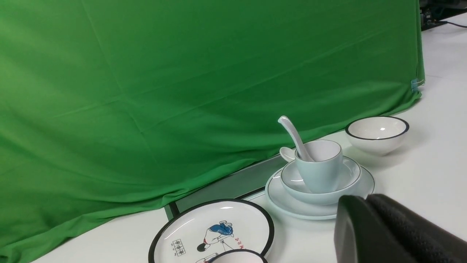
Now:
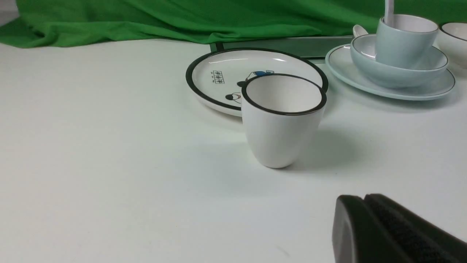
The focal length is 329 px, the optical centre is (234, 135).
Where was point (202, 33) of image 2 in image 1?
[155, 198]
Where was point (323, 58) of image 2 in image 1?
[264, 189]
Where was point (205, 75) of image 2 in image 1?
[166, 251]
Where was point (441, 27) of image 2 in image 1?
[348, 130]
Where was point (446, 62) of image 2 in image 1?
[359, 172]
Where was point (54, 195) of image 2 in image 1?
out of view
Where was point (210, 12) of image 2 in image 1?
[157, 179]
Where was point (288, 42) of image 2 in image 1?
[232, 179]
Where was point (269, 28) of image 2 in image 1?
[211, 173]
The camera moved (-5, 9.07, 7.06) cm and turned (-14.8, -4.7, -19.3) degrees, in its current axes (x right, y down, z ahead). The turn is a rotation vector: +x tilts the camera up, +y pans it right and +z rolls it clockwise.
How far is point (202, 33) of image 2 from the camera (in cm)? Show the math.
In image 1: (155, 198)
Lens distortion: small
Without the rotation = (155, 198) rotated by (14.8, 4.7, 19.3) degrees = (181, 89)
Parallax in y = 89 − 33 = 56 px
Pixels from centre = 89 − 135 = -46 px
Depth = (focal length × move down − pixels from centre × move ahead) ÷ parallax = (329 × 9.07 − (-46) × 7.06) ÷ 56 = (2984.03 − (-324.76)) ÷ 56 = 3308.79 ÷ 56 = 59.1 cm
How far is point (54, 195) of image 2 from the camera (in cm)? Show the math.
In image 1: out of view, so can't triangulate
Depth by eye ≈ 28.7 cm
